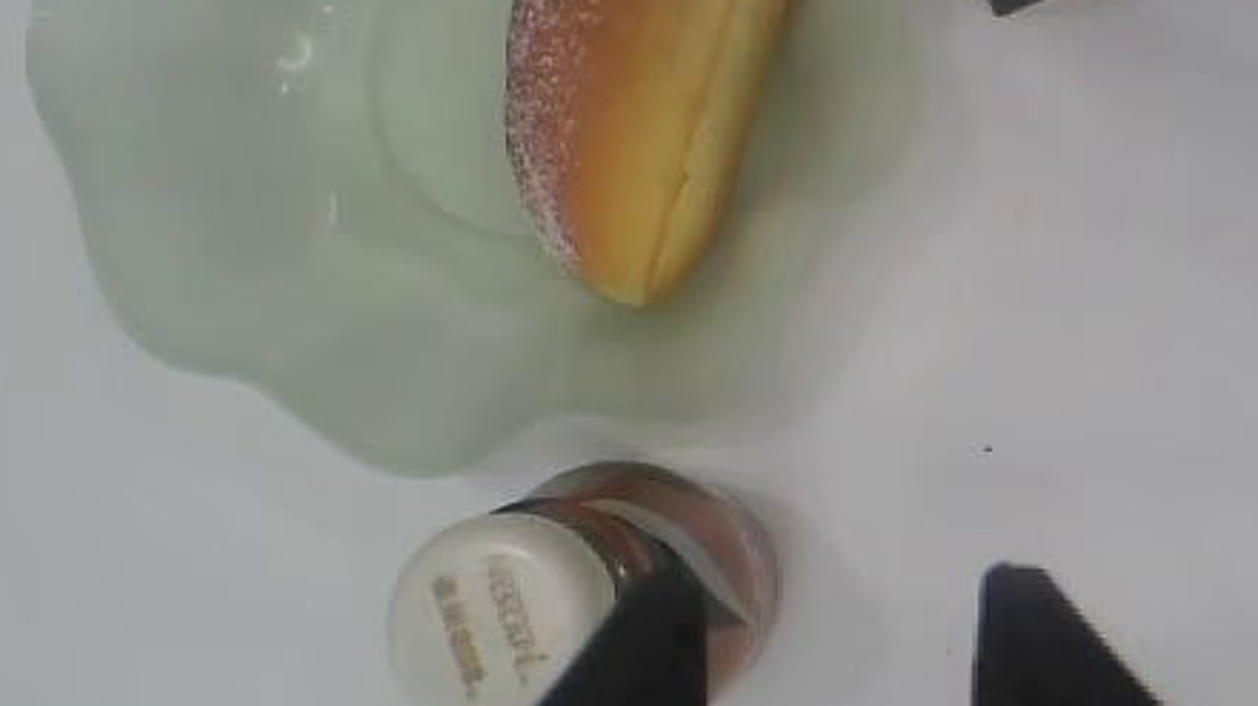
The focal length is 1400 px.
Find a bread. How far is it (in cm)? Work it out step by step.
Location: (647, 18)
Edge pixels: (510, 26), (755, 103)
Size in pixels = sqrt((755 - 510)^2 + (103 - 26)^2) = 257 px
True size: about 6.1 cm
Depth = focal length * true size / size in pixels = 1400 * 6.1 / 257 = 33.2 cm
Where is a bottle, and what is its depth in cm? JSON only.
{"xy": [507, 593], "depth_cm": 20.3}
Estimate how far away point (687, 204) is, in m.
0.331
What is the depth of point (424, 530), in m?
0.373
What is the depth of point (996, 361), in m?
0.369
